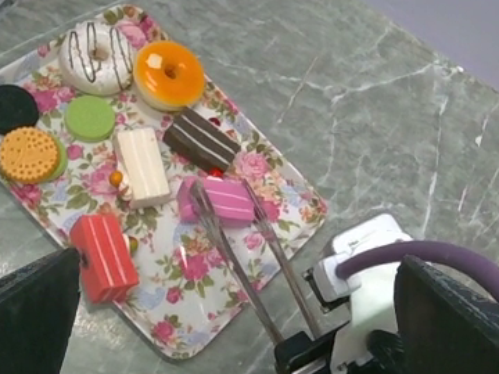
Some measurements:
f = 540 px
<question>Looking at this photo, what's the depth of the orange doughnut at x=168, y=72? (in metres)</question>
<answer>approximately 0.51 meters</answer>
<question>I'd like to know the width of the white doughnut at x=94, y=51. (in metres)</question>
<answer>approximately 0.06 meters</answer>
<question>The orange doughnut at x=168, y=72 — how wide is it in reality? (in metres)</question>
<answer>approximately 0.07 meters</answer>
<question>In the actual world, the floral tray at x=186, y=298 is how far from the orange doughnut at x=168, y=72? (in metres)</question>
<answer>approximately 0.21 meters</answer>
